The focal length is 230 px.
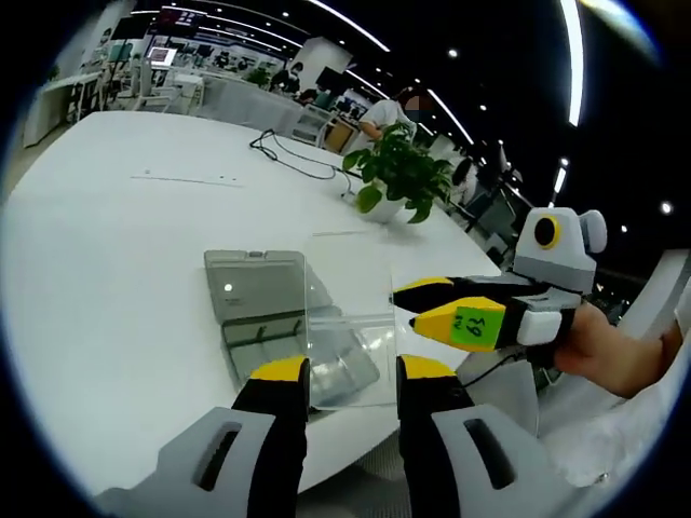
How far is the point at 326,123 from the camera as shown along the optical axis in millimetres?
2713

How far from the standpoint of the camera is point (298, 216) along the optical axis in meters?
0.52

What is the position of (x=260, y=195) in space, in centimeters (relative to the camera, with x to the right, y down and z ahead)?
(-21.2, -14.7, 49.6)

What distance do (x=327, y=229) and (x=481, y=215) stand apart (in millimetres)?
1869

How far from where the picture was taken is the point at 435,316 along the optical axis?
105 mm

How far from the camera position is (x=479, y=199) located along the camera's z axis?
1.81 meters

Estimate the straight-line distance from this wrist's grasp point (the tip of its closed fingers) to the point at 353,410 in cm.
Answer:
18.5

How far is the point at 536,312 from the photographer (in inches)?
3.75

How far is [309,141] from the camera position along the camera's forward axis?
261.8 cm

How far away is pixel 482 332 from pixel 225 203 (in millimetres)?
470

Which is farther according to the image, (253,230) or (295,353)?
(253,230)

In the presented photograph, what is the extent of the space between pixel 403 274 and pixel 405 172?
0.954 feet

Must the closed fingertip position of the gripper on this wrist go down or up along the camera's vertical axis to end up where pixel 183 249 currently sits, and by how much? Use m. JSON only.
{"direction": "up", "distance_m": 0.071}

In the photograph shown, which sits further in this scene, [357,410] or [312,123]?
[312,123]

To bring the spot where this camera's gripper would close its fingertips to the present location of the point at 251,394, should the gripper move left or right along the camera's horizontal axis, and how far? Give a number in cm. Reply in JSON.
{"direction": "left", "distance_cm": 4.1}

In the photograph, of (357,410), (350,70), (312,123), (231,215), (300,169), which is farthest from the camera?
(350,70)

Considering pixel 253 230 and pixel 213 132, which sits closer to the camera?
pixel 253 230

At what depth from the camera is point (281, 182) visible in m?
0.60

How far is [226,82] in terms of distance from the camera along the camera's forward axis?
29.51 inches

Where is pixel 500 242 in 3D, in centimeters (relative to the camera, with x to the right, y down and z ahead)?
(329.3, -34.4, 421.2)

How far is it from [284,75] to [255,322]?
159.48 inches

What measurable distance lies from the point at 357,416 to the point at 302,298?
0.18 m

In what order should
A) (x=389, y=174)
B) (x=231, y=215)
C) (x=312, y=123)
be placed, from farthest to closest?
(x=312, y=123)
(x=389, y=174)
(x=231, y=215)

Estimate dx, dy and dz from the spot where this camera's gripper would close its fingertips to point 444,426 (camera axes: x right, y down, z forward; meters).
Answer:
(0.023, -0.010, -0.068)

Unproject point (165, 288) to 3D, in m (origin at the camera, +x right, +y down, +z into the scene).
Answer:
(-0.237, 0.040, 0.219)

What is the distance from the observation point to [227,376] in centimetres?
19.7

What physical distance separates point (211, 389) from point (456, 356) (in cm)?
46.3
